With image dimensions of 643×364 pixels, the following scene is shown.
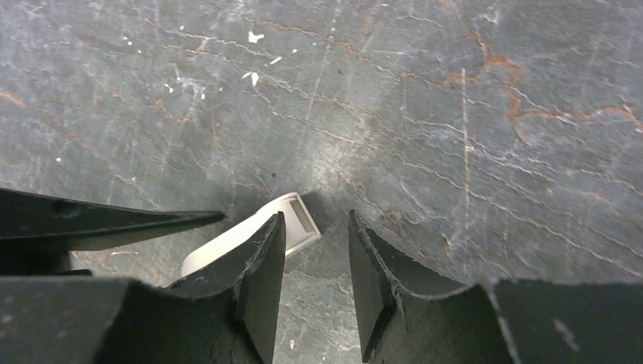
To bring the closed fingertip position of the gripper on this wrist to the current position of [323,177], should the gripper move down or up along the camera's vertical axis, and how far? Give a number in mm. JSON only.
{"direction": "up", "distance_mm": 20}

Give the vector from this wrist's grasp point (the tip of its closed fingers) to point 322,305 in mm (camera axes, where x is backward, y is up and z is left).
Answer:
(-30, -50, -3)

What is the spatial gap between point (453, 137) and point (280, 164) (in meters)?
0.09

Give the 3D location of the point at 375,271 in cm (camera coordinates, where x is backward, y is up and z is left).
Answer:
(-8.3, -2.2, -1.4)

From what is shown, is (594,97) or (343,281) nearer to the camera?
(594,97)

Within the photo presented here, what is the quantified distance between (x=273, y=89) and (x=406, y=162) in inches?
3.50

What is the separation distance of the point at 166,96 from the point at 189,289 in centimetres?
20.1

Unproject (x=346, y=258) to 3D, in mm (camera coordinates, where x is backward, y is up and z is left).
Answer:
(-173, -40, -14)

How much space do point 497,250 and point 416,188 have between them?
0.04 m

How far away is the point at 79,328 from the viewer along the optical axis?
31 mm

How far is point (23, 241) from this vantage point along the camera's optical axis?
0.403 ft

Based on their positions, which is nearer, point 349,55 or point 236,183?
point 349,55

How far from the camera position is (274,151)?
0.19m

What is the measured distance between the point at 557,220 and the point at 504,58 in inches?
2.83

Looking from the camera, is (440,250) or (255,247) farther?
(440,250)

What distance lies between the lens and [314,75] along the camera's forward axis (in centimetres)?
18.0

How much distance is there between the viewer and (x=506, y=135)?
141 millimetres

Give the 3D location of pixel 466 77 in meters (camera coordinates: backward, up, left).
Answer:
(-0.147, 0.047, -0.066)

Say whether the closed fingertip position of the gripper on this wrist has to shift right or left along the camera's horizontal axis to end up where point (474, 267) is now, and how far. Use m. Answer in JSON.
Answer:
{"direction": "right", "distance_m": 0.071}

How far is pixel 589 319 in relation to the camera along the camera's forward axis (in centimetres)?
3.1

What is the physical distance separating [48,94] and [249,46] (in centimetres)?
22.9

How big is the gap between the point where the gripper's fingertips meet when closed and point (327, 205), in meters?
0.03

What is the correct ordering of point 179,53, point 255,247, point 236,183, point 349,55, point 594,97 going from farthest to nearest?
point 179,53, point 236,183, point 349,55, point 594,97, point 255,247

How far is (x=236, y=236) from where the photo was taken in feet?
0.53

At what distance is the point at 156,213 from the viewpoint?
168mm

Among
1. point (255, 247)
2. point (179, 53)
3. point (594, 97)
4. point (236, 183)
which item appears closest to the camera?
point (255, 247)

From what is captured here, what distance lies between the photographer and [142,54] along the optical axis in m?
0.24
